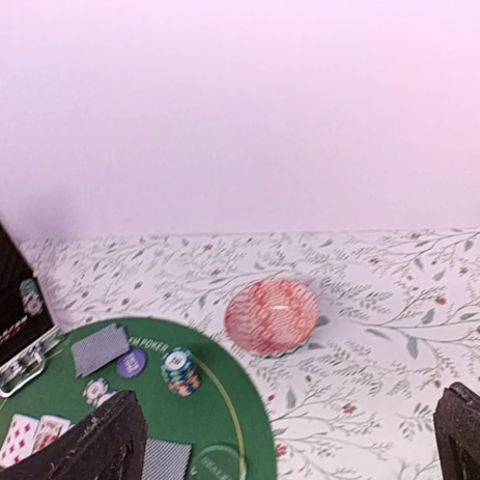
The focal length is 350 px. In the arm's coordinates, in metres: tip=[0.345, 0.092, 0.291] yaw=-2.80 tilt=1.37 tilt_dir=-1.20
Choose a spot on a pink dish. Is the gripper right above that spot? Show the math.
Pink dish: at (271, 317)
Where the gripper would land: below the image
Error right in the image ≈ -0.065 m
Error up in the image ≈ 0.260 m
Image right, in the arm's axes = (cos(yaw), sin(yaw)) = (cos(-2.80), sin(-2.80)) = (-0.942, -0.335)
Image up, in the arm's axes = (-sin(yaw), cos(yaw)) = (0.335, -0.942)
Move = error right · image right + error up · image up = -0.065 · (-0.942, -0.335) + 0.260 · (0.335, -0.942) = (0.148, -0.223) m
New position = tip + move = (0.345, 0.092) + (0.148, -0.223) = (0.493, -0.131) m
Distance to move = √(0.148² + (-0.223)²) = 0.268 m
Lined up (within 0.02 m)? 0.268 ≥ 0.02, so no
